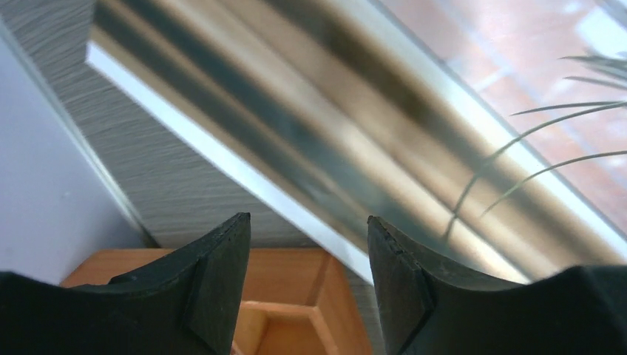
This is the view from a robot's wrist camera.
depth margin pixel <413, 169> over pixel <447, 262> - 8.5 centimeters.
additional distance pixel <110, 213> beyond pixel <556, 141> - 19.3 centimeters.
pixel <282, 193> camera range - 21.0 centimeters.
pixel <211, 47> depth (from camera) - 16.5 centimeters.
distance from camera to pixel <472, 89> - 14.1 centimeters.
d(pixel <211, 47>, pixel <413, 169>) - 12.4 centimeters.
